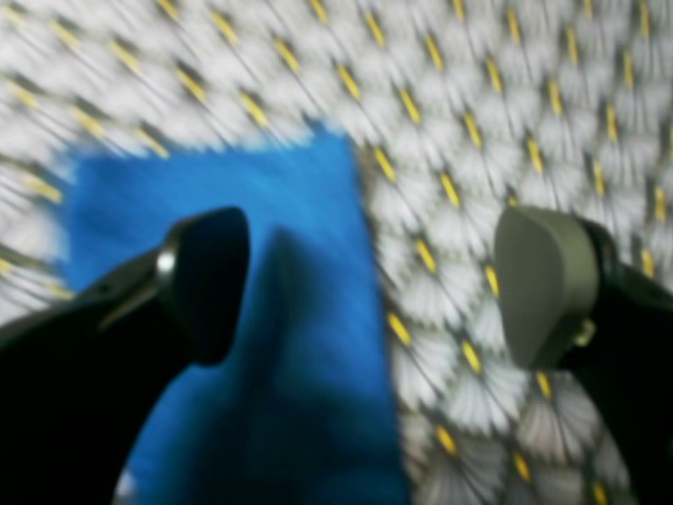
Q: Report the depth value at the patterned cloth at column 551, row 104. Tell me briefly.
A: Measured from the camera, the patterned cloth at column 551, row 104 is 13.8 centimetres away.
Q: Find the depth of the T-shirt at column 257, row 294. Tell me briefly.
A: The camera is separated from the T-shirt at column 257, row 294 by 12.0 centimetres.
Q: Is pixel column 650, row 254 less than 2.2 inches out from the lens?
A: no
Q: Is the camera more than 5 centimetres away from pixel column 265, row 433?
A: yes
